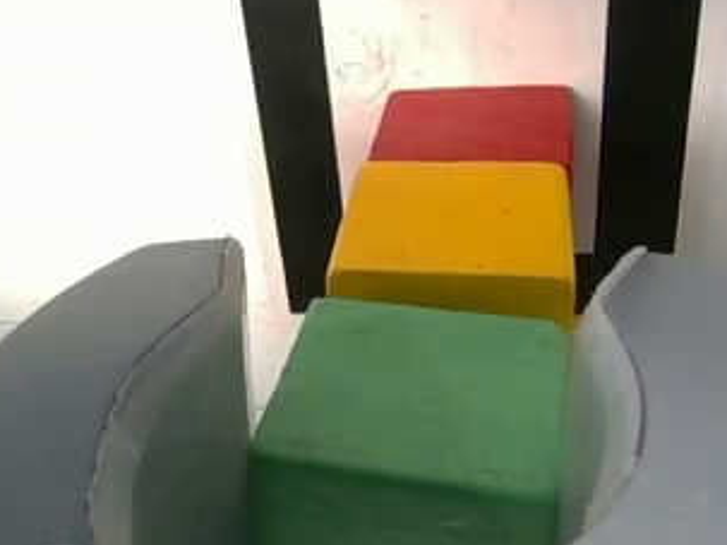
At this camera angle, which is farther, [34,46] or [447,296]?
[34,46]

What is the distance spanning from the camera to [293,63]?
223 mm

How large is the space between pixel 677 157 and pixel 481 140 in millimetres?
54

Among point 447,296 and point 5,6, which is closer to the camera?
point 447,296

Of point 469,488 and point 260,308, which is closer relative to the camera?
point 469,488

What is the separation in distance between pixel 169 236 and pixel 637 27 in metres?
0.12

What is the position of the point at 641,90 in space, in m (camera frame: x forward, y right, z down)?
(0.217, 0.060, -0.039)

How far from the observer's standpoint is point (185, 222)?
0.822ft

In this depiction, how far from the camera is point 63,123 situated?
0.786 ft

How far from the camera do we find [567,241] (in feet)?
0.53

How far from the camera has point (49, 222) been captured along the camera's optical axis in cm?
25.6

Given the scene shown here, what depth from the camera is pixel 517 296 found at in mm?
155

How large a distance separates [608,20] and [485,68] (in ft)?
0.09

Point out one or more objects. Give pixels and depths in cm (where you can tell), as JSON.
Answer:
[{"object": "red cube", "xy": [476, 123], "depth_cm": 20.5}, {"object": "yellow cube", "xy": [452, 238], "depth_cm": 16.4}, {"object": "green cube", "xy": [413, 454]}]

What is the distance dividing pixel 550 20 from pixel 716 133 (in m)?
0.04

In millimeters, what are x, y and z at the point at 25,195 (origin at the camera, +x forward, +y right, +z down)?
(253, -94, -21)

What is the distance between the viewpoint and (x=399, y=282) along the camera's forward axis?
0.16m

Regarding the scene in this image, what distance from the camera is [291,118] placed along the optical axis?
0.757 feet
